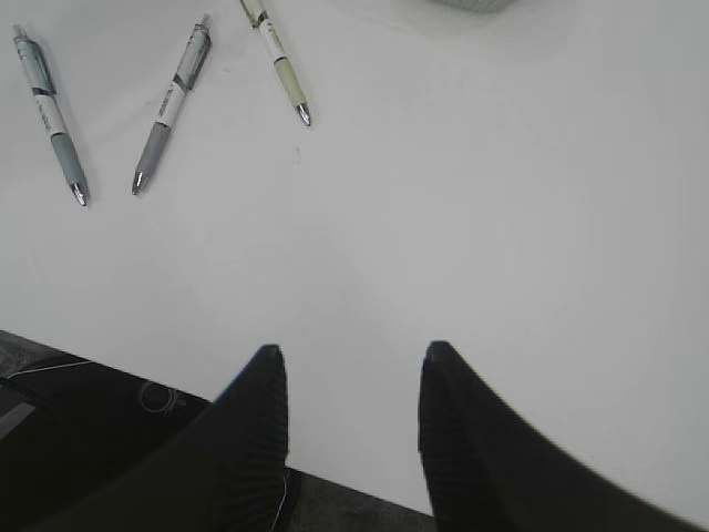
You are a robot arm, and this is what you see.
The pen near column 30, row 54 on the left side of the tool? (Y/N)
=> Y
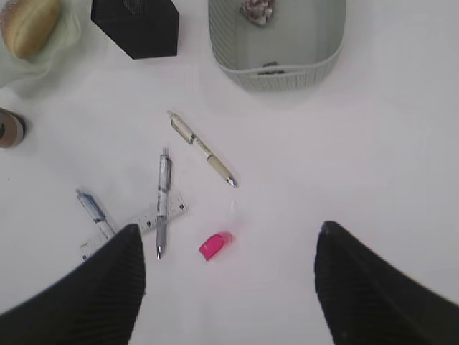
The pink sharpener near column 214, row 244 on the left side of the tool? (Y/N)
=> Y
